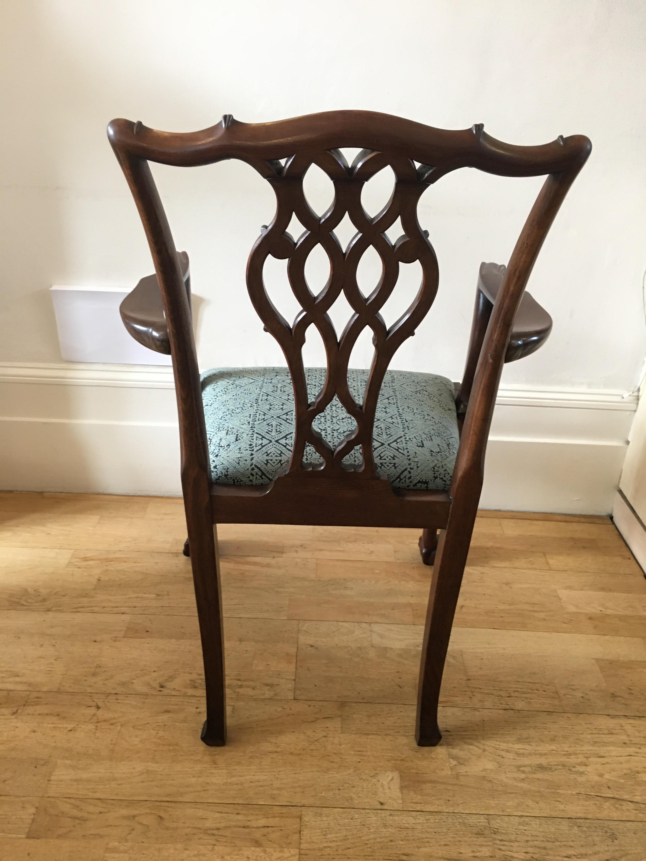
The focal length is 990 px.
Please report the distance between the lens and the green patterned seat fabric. 1.6 m.
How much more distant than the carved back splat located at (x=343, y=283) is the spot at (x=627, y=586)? 0.9 m.
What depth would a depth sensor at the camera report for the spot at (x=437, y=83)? 2.0 m.
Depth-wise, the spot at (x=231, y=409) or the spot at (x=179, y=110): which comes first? The spot at (x=231, y=409).
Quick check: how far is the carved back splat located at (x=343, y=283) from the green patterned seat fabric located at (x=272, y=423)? 0.3 m.
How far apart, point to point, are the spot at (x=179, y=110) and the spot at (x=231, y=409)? 0.8 m.
